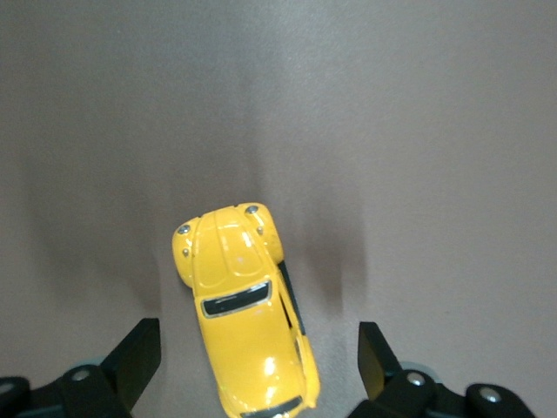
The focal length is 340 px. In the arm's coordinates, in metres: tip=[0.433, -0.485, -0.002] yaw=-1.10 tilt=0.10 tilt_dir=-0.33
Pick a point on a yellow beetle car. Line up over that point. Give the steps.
Yellow beetle car: pixel (244, 308)
Where the gripper would land: (260, 340)
Gap right in the picture ~ -0.006 m
Gap up in the picture ~ 0.024 m
Picture right, in the arm's axes = (cos(yaw), sin(yaw)) = (cos(-1.10), sin(-1.10)) = (0.454, -0.891)
Picture up, in the arm's axes = (-sin(yaw), cos(yaw)) = (0.891, 0.454)
Move = gap right * picture right + gap up * picture up = -0.006 * (0.454, -0.891) + 0.024 * (0.891, 0.454) = (0.019, 0.016) m
Goal = tip + move = (0.433, -0.485) + (0.019, 0.016) = (0.452, -0.469) m
Distance to move = sqrt(0.019**2 + 0.016**2) = 0.025 m
Lined up already (within 0.02 m)? 0.025 >= 0.02, so no
